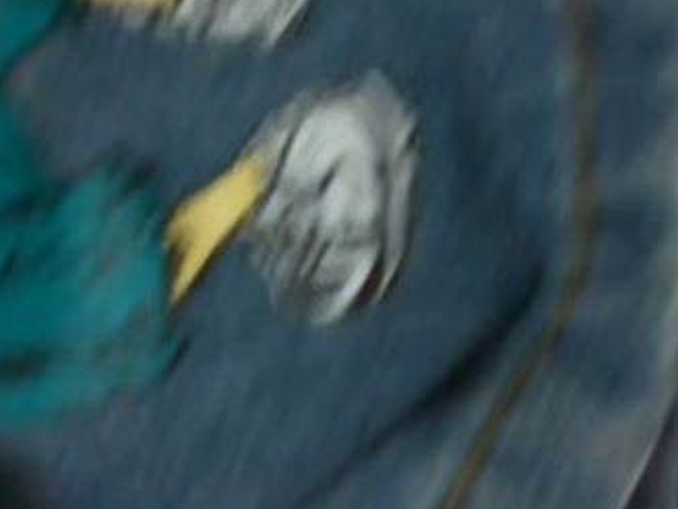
How much distance separates the camera from the denim at (476, 36)? Round it. If it isn't there, say None.
Answer:
About 6 in.
Estimate how far from the lens the spot at (379, 147) is. Round it.
Answer:
About 5 in.
distance from camera to the spot at (149, 145)? Round it.
Answer:
About 5 in.
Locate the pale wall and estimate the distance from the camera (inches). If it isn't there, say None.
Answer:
None
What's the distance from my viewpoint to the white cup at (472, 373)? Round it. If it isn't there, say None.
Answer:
None
